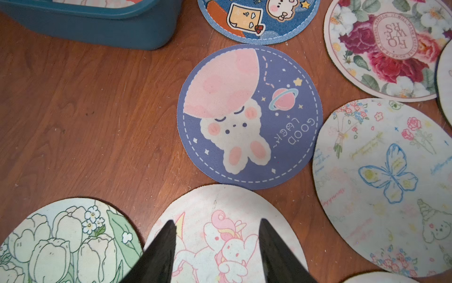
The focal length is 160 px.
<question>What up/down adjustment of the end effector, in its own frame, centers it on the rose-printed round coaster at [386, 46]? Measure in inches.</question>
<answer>3.8 in up</answer>
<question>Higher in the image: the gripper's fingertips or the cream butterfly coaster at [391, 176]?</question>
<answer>The cream butterfly coaster at [391, 176]</answer>
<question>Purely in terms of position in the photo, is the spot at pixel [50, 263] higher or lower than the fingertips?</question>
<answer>Lower</answer>
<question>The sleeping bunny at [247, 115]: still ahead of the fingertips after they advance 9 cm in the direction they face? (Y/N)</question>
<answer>Y</answer>
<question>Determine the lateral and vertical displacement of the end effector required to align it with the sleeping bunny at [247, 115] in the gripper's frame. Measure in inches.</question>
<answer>1.3 in right / 1.0 in up</answer>
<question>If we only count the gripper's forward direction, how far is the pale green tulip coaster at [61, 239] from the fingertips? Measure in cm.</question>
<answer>4.7 cm</answer>
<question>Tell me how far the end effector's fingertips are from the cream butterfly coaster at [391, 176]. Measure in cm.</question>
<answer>21.0 cm</answer>
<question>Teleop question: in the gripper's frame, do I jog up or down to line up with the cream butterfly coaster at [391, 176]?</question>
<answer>Down</answer>
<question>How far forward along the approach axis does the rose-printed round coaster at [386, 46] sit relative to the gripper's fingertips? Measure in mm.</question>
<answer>176 mm</answer>
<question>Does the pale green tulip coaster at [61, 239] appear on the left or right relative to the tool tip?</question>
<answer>Left</answer>
